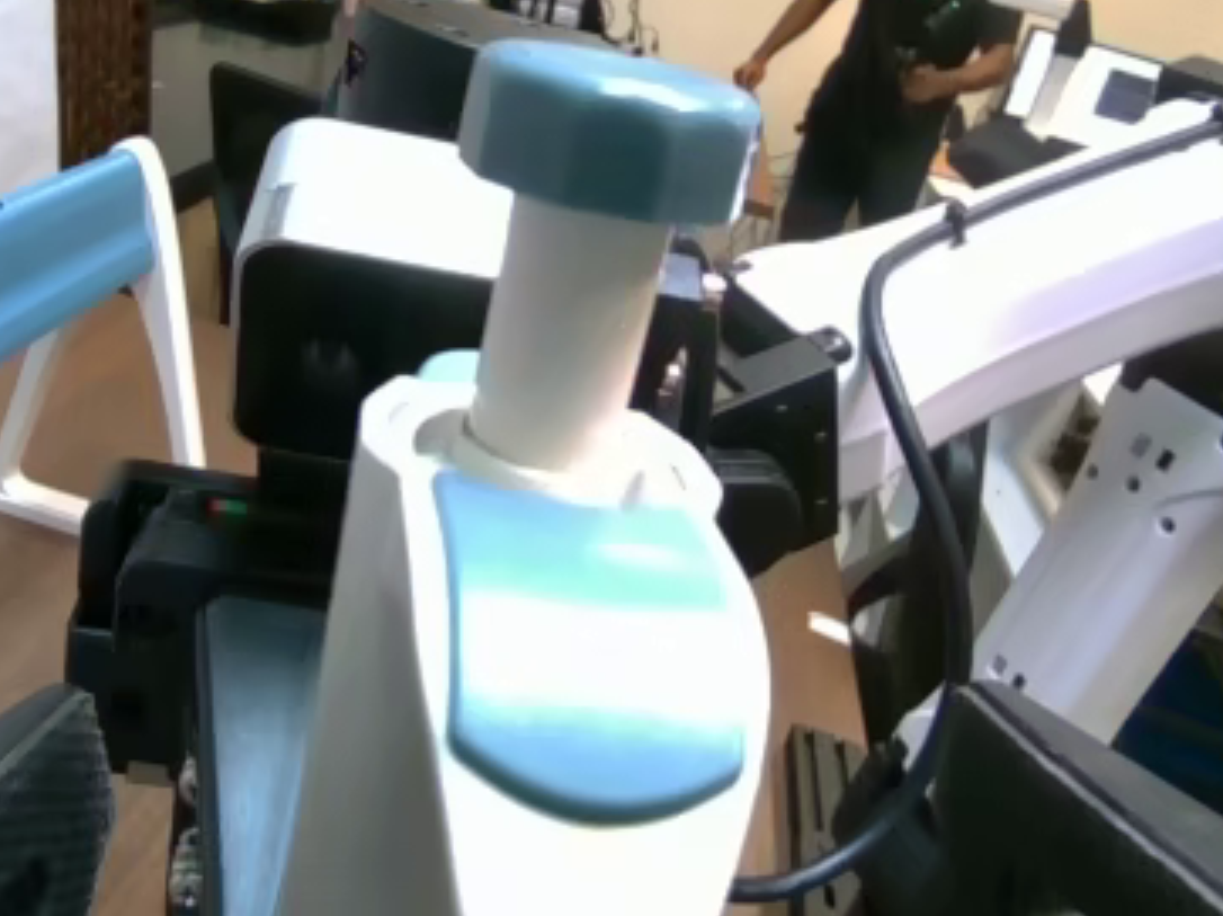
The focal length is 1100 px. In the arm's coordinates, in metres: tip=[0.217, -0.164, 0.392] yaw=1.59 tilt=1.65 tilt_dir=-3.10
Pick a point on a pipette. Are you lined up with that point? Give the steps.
Pipette: at (552, 576)
Going straight down, the gripper lands at: (498, 752)
Offset right in the picture ≈ -0.002 m
Offset up in the picture ≈ -0.013 m, ignoring height (the point only appears above the landing spot because of the viewpoint)
Picture right, in the arm's axes = (cos(yaw), sin(yaw)) = (cos(1.59), sin(1.59)) = (-0.019, 1.000)
Picture up, in the arm's axes = (-sin(yaw), cos(yaw)) = (-1.000, -0.019)
Move = offset right × picture right + offset up × picture up = -0.002 × (-0.019, 1.000) + (-0.013) × (-1.000, -0.019) = (0.013, -0.002) m
New position = tip + move = (0.217, -0.164) + (0.013, -0.002) = (0.230, -0.166) m
Length of the move = √(0.013² + (-0.002)²) = 0.013 m
Lined up (within 0.02 m)? 0.013 < 0.02, so yes
